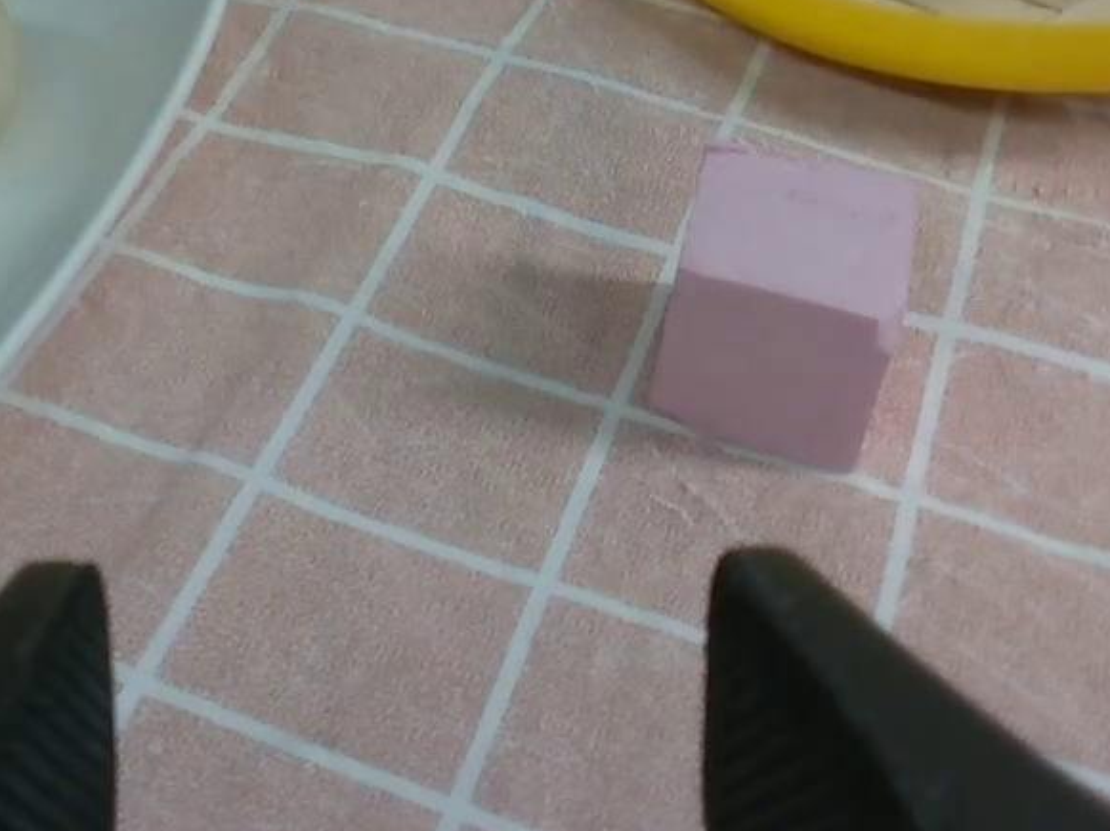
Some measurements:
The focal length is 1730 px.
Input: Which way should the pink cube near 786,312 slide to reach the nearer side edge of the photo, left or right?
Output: Right
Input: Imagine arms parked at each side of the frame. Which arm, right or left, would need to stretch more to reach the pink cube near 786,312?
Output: Left
